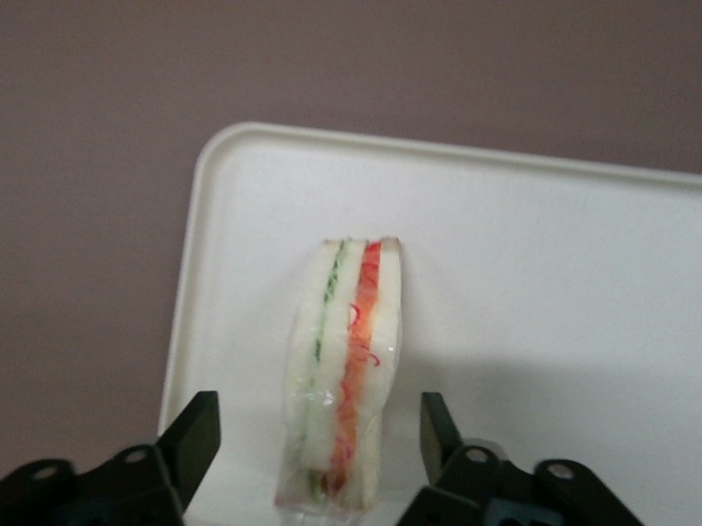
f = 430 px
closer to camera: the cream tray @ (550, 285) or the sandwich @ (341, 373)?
the sandwich
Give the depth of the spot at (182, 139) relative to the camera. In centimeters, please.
approximately 26.9 centimeters
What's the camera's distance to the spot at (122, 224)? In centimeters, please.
approximately 27.1 centimeters
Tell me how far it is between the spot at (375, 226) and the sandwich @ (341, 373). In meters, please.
approximately 0.103 meters
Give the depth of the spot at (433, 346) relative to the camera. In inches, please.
approximately 9.8 inches
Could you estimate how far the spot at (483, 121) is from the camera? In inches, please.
approximately 10.0 inches
